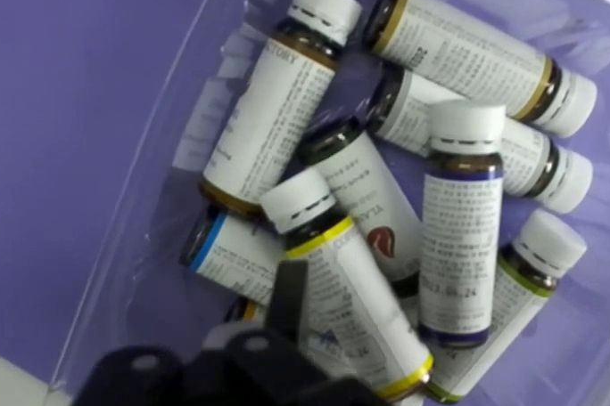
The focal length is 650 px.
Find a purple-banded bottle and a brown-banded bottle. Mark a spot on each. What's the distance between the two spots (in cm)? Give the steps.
Purple-banded bottle: at (458, 251), depth ~ 20.4 cm
Brown-banded bottle: at (273, 118), depth ~ 20.5 cm
Offset in the image plane ~ 7.1 cm
Depth offset = 20.5 - 20.4 = 0.1 cm
Total distance = sqrt(offset in the image plane**2 + depth offset**2) = sqrt(7.1**2 + 0.1**2) = 7.1 cm
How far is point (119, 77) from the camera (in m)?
0.221
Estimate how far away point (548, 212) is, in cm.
24.8
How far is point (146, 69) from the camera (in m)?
0.221
